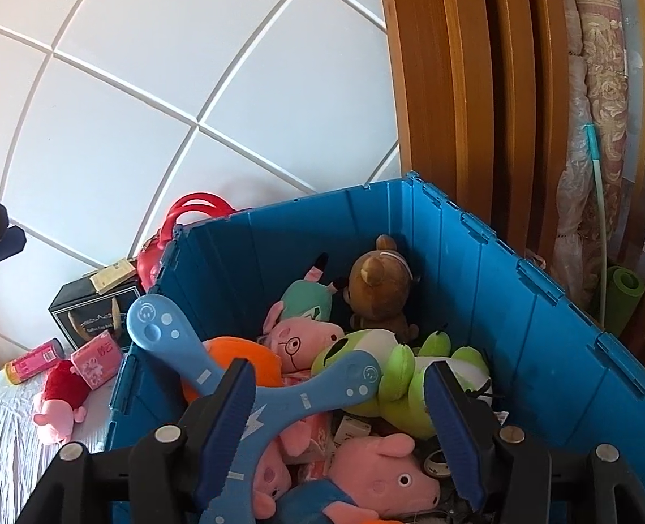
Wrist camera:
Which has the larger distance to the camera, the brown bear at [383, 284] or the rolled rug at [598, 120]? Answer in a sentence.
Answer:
It would be the rolled rug.
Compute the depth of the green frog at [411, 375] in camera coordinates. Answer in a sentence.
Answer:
I'd say 31.6 cm.
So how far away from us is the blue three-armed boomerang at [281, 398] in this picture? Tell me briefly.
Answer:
Roughly 29.9 cm.
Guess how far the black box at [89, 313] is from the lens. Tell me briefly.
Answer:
66.5 cm or so.
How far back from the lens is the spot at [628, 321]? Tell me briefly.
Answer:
Looks like 89.5 cm.
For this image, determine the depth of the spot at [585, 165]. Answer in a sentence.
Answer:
It's 77.4 cm away.
